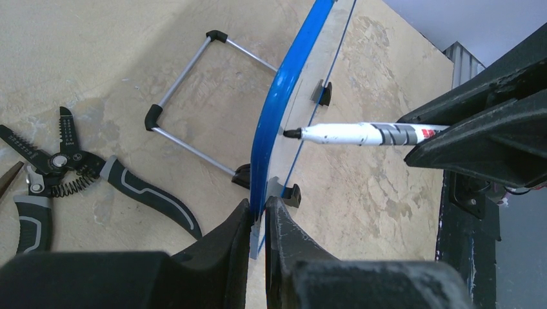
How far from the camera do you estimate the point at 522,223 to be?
0.476 m

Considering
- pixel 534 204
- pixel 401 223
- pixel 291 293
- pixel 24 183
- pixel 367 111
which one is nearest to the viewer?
pixel 291 293

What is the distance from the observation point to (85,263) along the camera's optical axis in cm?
3.3

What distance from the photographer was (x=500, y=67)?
0.124m

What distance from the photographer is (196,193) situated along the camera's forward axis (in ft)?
0.859

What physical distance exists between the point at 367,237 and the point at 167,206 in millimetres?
230

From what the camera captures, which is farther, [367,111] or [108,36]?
[367,111]

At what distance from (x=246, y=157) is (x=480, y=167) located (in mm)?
208

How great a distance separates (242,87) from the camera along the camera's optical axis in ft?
1.070

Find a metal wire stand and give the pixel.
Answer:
(182, 75)

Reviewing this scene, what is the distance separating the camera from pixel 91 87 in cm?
25.4

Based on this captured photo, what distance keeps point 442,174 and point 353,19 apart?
298 mm

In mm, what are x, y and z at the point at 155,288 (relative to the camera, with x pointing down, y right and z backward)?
(15, -14, -32)

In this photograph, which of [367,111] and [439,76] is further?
[439,76]

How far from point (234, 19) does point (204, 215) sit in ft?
0.831

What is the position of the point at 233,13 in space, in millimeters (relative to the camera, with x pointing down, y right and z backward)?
(-187, -58, -359)

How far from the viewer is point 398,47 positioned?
1.666ft

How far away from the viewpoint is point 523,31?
0.546 meters
